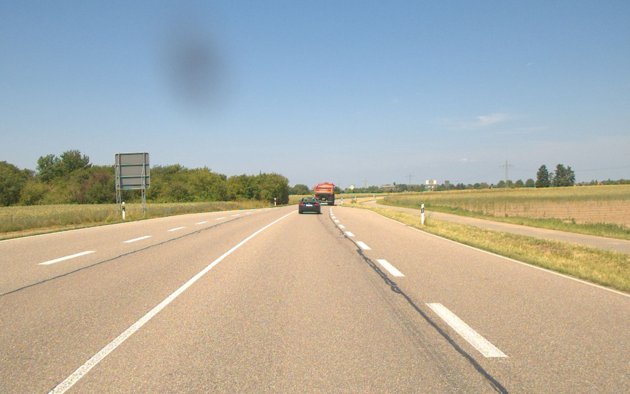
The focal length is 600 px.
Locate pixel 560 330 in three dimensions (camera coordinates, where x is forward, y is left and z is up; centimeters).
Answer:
(716, -290, -150)

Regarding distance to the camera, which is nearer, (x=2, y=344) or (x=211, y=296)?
(x=2, y=344)

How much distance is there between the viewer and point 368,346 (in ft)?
20.1

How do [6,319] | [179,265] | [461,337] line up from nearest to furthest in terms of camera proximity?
[461,337] → [6,319] → [179,265]

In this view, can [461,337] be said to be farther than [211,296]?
No

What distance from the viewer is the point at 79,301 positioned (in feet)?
28.2

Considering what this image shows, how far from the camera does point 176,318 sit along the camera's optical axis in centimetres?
739

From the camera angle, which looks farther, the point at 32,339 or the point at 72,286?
the point at 72,286

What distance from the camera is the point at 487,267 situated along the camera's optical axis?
13.7 metres

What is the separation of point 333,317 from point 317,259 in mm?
6867

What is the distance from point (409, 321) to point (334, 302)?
1575 millimetres

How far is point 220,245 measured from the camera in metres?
18.2

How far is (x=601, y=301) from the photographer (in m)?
9.31

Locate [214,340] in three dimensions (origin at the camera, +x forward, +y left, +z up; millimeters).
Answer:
(6229, 1041, -1416)

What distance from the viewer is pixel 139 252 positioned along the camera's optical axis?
15870mm

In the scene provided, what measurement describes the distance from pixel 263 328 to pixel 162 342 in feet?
4.50

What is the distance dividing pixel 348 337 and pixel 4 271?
8305 mm

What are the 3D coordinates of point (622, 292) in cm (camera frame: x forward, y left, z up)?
(1027, -520, -153)

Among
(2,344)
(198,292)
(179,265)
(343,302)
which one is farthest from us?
(179,265)

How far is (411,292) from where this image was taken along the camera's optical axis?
32.1 ft

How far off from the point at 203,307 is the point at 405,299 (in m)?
3.01

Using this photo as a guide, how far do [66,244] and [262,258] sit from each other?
7.17m

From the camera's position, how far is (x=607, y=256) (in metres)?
16.0
